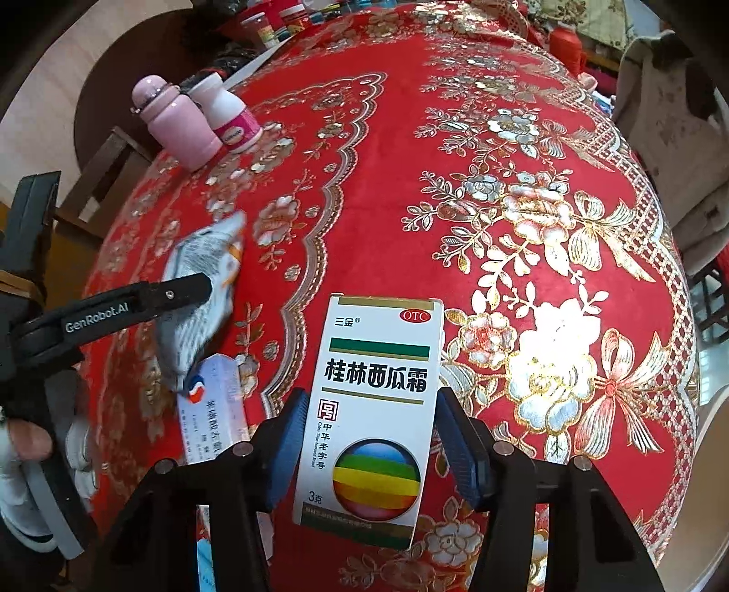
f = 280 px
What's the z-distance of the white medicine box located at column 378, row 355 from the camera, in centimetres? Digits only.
11
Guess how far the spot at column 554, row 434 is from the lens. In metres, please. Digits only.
0.10
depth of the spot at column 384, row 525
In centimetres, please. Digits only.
8
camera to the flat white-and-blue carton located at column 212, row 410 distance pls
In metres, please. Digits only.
0.13
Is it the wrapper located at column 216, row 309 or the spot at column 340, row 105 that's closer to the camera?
wrapper located at column 216, row 309
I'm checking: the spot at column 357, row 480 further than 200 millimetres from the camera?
no
